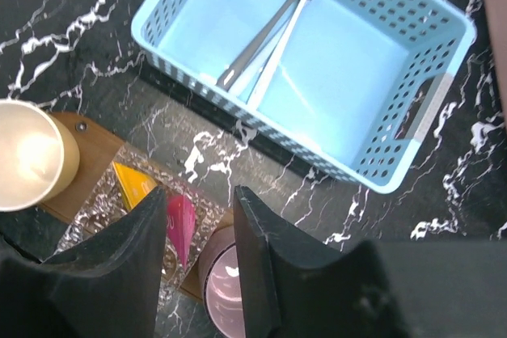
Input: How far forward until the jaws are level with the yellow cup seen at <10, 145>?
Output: 11.5 centimetres.
